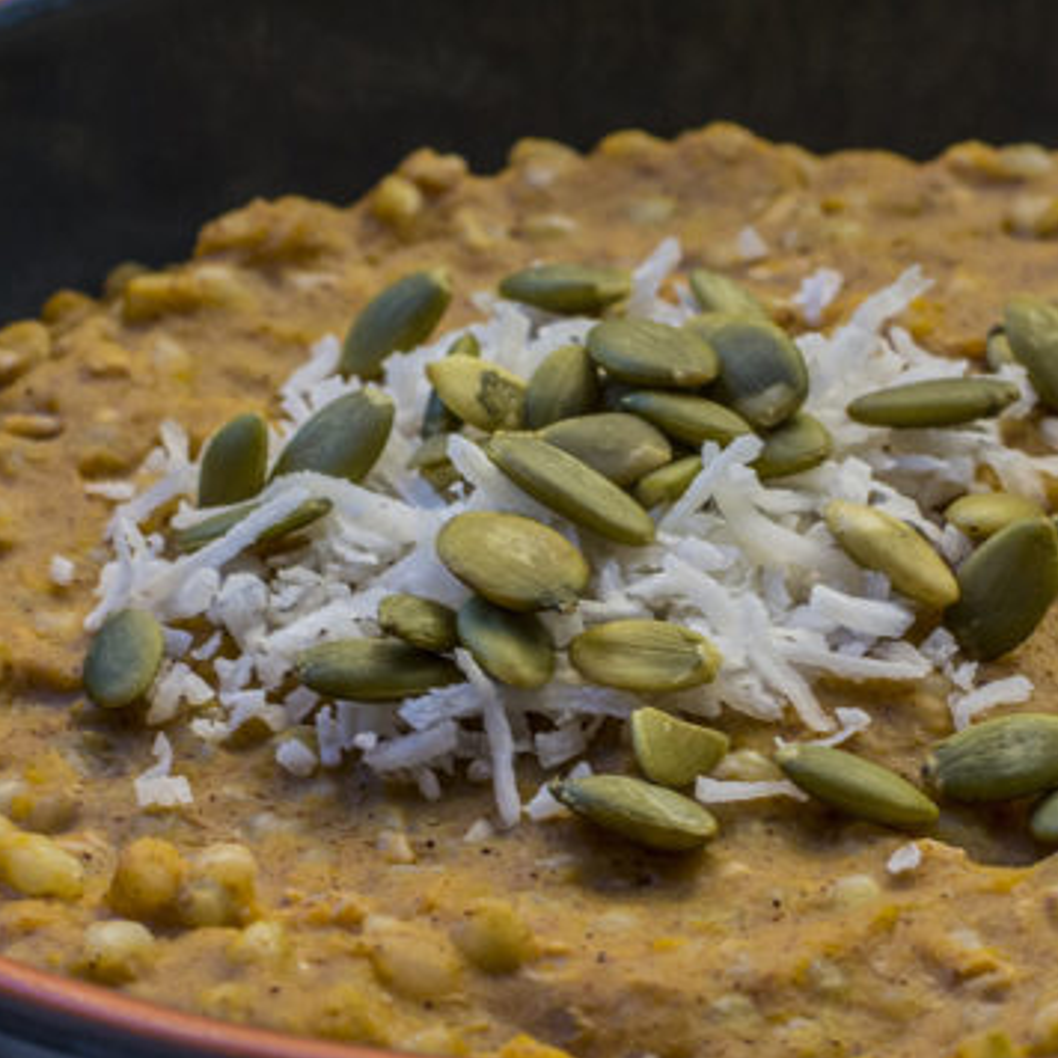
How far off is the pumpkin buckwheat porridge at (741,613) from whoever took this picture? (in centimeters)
30.1

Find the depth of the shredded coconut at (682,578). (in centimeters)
30.3

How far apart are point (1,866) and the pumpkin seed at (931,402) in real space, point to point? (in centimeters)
7.2

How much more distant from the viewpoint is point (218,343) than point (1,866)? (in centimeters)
5.9

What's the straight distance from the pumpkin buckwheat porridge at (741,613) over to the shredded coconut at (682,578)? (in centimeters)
0.5

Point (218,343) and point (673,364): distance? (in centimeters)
3.9

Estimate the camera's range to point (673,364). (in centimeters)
32.2

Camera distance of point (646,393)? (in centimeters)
32.2

